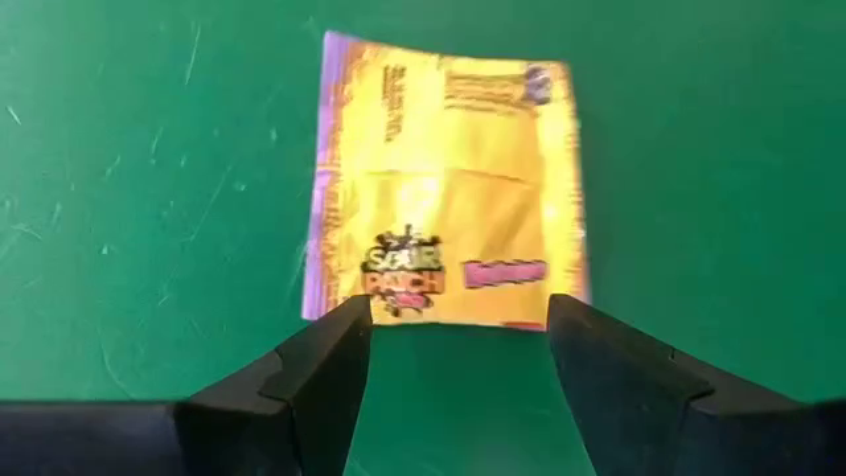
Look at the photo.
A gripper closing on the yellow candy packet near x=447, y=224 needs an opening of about 78 mm.
